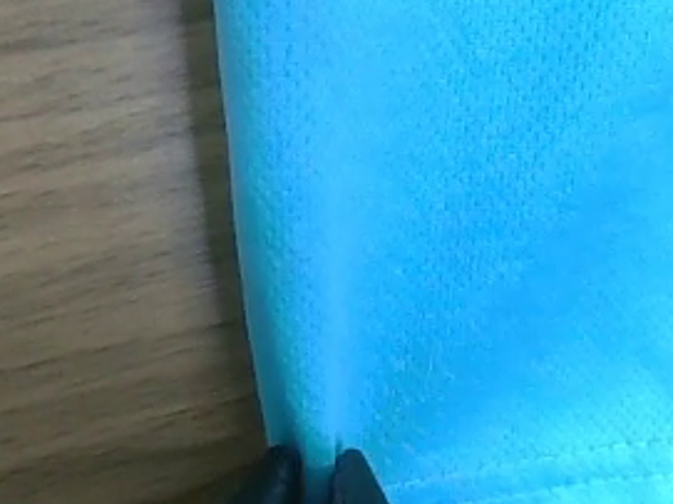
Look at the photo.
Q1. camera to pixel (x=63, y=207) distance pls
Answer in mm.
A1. 126mm

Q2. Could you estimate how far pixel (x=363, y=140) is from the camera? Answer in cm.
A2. 13.5cm

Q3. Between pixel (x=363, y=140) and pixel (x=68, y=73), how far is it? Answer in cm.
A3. 4.0cm

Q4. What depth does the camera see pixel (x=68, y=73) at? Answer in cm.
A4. 12.2cm

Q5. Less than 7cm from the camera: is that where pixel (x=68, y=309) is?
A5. no

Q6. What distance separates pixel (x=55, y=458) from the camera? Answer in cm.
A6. 13.6cm

